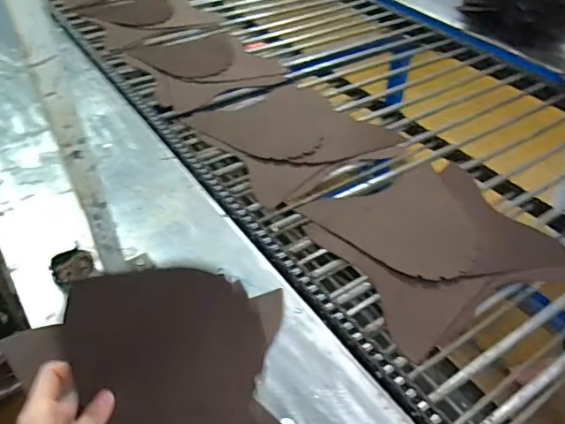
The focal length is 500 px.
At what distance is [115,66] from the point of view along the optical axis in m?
1.147

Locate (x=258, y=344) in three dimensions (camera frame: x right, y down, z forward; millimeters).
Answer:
(-26, 147, 549)

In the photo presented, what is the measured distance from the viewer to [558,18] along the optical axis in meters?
1.177

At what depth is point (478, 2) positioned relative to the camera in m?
1.335

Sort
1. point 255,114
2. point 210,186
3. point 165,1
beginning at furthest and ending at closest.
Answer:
point 165,1, point 255,114, point 210,186

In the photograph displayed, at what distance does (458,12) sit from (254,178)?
2.903 ft

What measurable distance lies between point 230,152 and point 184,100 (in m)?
0.196

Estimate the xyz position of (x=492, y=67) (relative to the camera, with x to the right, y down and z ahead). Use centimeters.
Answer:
(50.5, -34.8, 119.2)

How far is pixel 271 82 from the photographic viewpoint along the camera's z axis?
1121mm

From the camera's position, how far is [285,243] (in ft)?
2.451

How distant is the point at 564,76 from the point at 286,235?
77.9cm

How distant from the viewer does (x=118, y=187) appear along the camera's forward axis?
815mm

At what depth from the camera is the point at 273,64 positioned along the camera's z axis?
1.160 metres

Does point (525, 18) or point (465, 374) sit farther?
point (525, 18)

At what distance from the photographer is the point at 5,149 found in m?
0.852

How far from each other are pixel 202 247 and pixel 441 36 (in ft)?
2.984

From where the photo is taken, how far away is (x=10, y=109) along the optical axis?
948 mm

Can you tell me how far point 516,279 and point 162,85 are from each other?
0.790 metres

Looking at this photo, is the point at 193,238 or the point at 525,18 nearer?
the point at 193,238

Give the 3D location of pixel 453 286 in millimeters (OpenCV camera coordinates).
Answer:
(235, 103, 676)

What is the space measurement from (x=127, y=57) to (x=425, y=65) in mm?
734

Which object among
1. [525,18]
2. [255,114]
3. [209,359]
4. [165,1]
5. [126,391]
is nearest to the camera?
[126,391]

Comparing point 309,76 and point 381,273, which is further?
point 309,76
